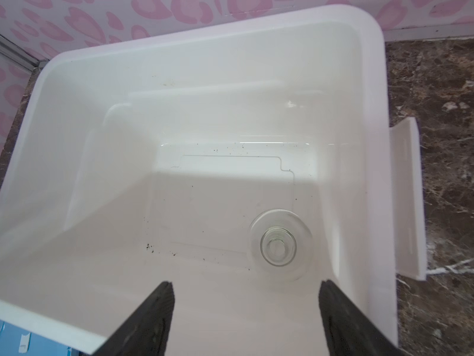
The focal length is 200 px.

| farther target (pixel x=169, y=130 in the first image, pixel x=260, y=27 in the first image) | pixel x=169, y=130 in the first image |
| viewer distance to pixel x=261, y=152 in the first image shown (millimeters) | 309 |
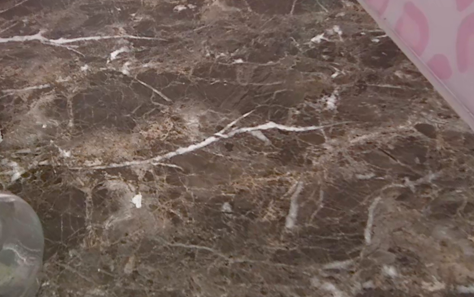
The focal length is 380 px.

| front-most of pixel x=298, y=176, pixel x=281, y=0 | pixel x=298, y=176 |
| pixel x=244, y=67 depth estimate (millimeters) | 397 |
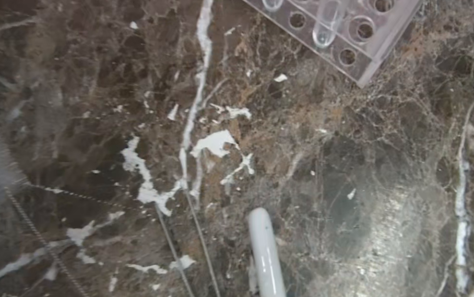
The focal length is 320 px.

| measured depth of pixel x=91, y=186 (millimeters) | 205 |
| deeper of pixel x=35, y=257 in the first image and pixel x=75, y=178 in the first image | pixel x=75, y=178 in the first image |
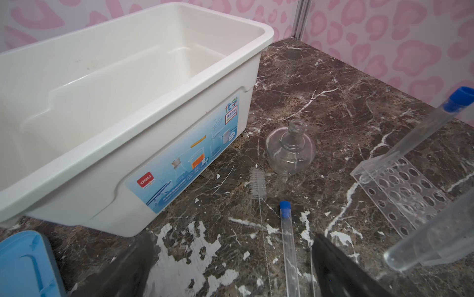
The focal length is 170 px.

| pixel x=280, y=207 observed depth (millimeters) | 250 |
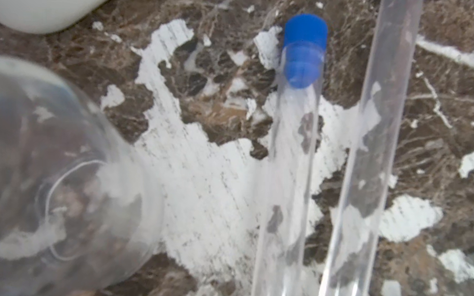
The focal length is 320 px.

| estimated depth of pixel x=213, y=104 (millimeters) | 120 |
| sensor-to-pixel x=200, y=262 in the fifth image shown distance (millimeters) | 103 |
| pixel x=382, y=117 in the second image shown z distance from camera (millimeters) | 381 |
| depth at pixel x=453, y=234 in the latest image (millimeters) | 101 |
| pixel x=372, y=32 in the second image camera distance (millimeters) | 461 |
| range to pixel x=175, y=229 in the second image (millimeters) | 277 |
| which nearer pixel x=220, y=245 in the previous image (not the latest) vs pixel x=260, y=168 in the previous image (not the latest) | pixel x=220, y=245 in the previous image (not the latest) |
